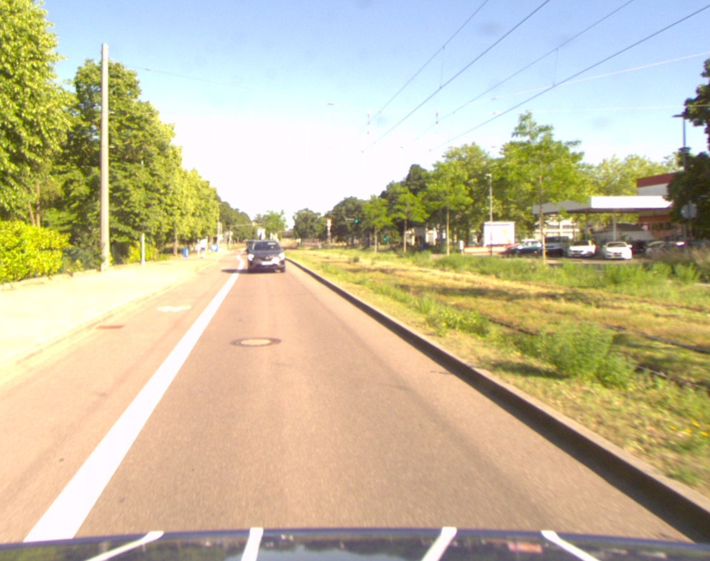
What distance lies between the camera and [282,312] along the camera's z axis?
43.9 feet

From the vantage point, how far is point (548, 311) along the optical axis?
1376 centimetres

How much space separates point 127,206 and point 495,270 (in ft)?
61.7

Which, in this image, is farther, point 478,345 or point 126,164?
point 126,164

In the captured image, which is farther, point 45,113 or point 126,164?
point 126,164

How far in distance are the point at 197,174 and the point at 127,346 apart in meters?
55.7

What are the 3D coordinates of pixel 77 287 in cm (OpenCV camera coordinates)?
(-936, 25, 1769)

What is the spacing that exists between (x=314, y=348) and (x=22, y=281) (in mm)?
11820

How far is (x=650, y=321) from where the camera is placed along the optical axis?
1263 cm

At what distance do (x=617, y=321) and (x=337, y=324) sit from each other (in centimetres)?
539

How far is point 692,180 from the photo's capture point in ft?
110

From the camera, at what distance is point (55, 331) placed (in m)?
9.43

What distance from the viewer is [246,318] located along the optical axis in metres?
12.0

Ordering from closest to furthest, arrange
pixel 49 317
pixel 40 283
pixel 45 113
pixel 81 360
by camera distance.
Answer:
pixel 81 360 < pixel 49 317 < pixel 40 283 < pixel 45 113

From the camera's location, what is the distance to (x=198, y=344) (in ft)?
29.9

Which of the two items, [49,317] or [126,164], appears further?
[126,164]

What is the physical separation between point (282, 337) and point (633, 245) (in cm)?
4897

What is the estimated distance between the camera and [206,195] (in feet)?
198

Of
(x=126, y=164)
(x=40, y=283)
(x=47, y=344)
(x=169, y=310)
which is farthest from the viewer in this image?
(x=126, y=164)

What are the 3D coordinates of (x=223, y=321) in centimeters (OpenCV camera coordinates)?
(-284, 84, 1159)

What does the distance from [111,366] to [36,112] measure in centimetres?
1539

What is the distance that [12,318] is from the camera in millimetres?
10745

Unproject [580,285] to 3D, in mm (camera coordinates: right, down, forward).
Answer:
(6828, 85, 19672)
